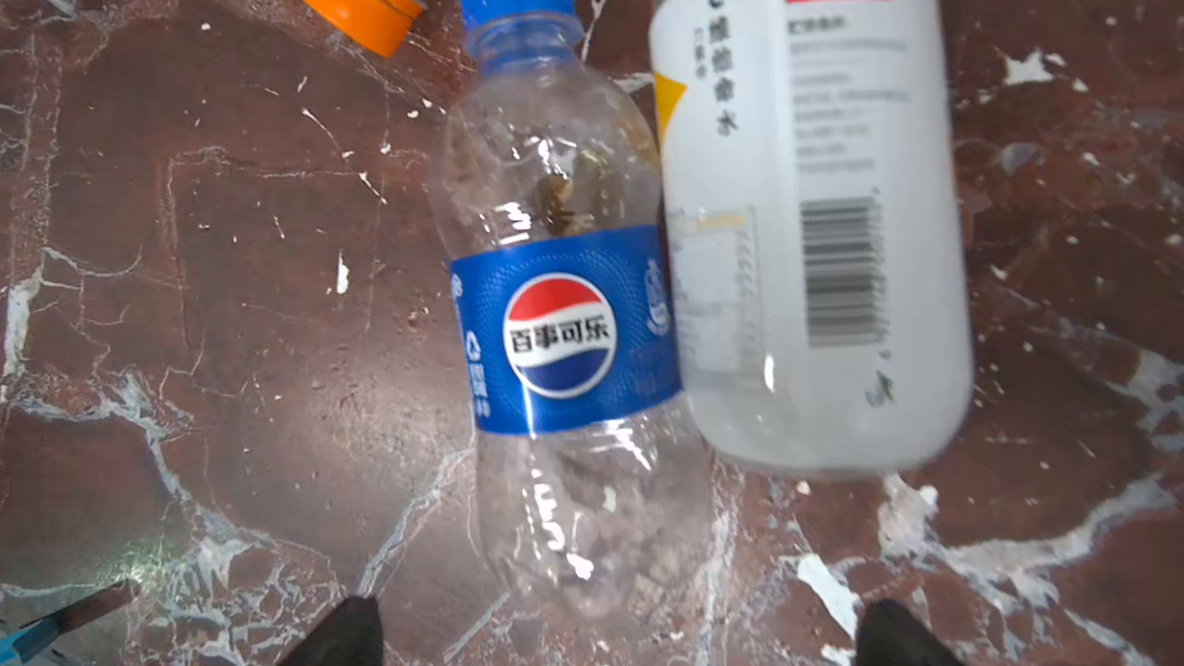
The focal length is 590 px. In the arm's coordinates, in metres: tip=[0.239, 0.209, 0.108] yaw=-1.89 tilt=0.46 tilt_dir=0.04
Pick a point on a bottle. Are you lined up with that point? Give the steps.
Bottle: at (793, 29)
Where the gripper would land: (652, 498)
Gap right in the image ≈ 0.030 m
Gap up in the image ≈ 0.097 m
Image right, in the arm's axes = (cos(yaw), sin(yaw)) = (cos(-1.89), sin(-1.89)) = (-0.314, -0.949)
Image up, in the arm's axes = (-sin(yaw), cos(yaw)) = (0.949, -0.314)
Move = gap right × image right + gap up × image up = 0.030 × (-0.314, -0.949) + 0.097 × (0.949, -0.314) = (0.083, -0.059) m
New position = tip + move = (0.239, 0.209) + (0.083, -0.059) = (0.322, 0.150) m
Length of the move = √(0.083² + (-0.059)²) = 0.102 m
Lined up (within 0.02 m)? 0.102 ≥ 0.02, so no
